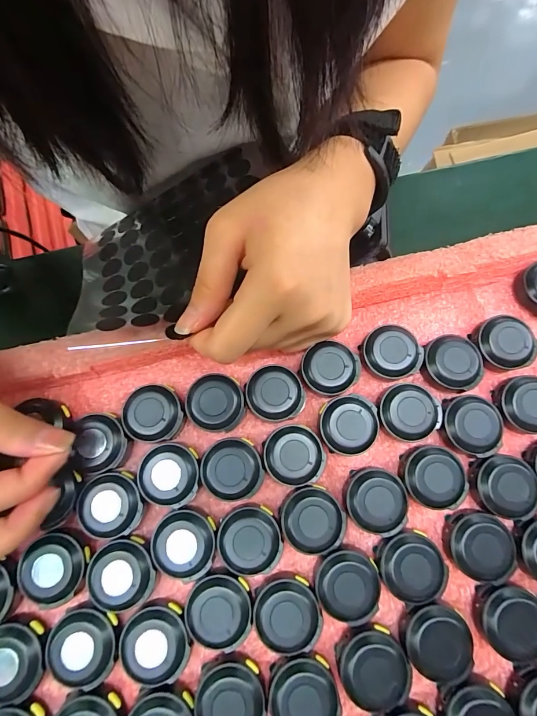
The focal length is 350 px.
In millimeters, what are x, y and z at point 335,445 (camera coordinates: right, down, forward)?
(33, 43, 172)

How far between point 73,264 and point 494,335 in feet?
0.941

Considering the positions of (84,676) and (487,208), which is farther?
(487,208)

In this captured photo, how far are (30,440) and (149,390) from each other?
53 millimetres

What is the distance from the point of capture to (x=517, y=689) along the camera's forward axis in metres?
0.150

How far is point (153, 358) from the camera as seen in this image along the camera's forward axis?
0.618 ft

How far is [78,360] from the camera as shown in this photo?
17.9 centimetres

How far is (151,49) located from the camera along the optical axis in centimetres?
13.2

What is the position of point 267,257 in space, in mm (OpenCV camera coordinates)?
(-1, -40, 137)

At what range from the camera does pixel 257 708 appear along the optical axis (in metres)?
0.146

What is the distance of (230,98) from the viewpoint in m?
0.157

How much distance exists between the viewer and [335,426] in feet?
0.562

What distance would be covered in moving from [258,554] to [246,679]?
0.050m

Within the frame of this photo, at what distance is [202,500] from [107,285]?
13.2cm

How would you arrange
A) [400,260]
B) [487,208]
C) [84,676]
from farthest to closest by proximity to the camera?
[487,208] → [400,260] → [84,676]

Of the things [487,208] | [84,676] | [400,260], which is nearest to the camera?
[84,676]

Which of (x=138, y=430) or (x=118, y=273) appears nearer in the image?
(x=138, y=430)

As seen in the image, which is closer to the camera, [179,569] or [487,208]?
[179,569]

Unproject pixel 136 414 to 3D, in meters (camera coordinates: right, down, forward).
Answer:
(-0.066, 0.028, 0.173)

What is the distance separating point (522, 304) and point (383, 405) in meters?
0.102

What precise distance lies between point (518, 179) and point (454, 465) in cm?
28.1

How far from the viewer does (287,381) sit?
0.583 feet

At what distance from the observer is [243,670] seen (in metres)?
0.152
